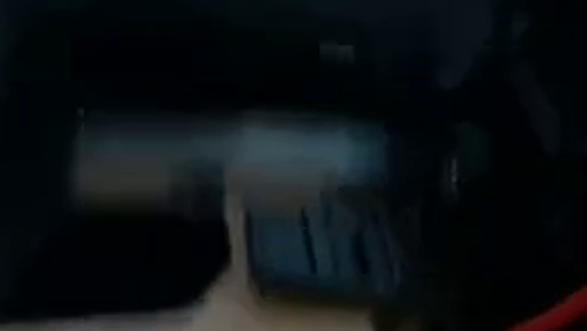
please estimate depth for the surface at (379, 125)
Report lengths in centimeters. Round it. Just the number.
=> 10
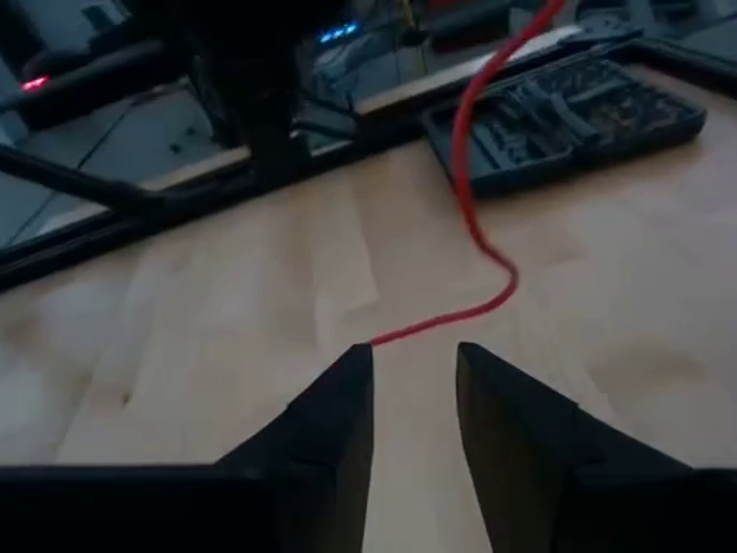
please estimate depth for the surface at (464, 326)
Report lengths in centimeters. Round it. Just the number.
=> 28
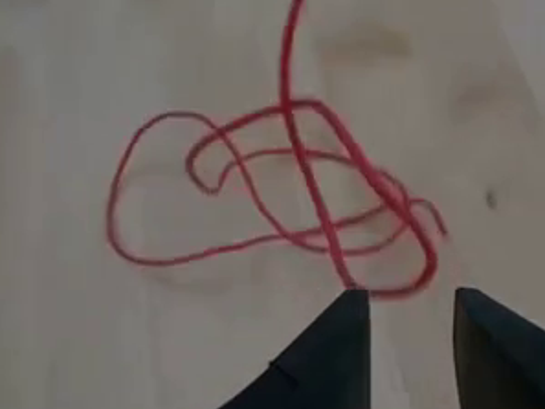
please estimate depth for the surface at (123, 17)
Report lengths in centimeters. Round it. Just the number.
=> 31
